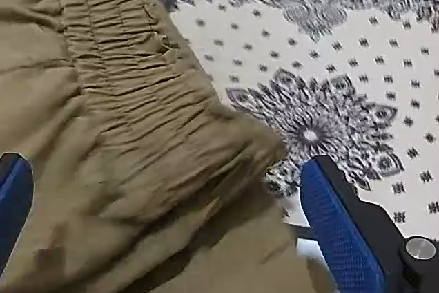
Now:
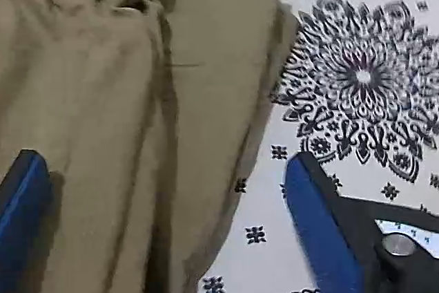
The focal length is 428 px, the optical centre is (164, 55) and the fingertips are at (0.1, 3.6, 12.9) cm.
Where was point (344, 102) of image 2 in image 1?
[293, 155]
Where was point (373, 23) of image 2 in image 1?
[320, 93]
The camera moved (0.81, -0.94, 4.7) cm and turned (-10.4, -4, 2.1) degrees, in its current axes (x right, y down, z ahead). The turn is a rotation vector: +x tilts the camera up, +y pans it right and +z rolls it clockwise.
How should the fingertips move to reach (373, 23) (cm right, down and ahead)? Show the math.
Same point in image 1: (320, 93)
Lens distortion: too large to triangulate
Estimated depth ≈ 19.9 cm
Right of the camera ≈ 10.6 cm
Down from the camera ≈ -1.6 cm
Offset = (right, down, depth) − fingertips = (10.6, -1.6, 19.9) − (0.1, 3.6, 12.9) = (10.5, -5.2, 7.0) cm
Would closing now pinch that exact spot? no
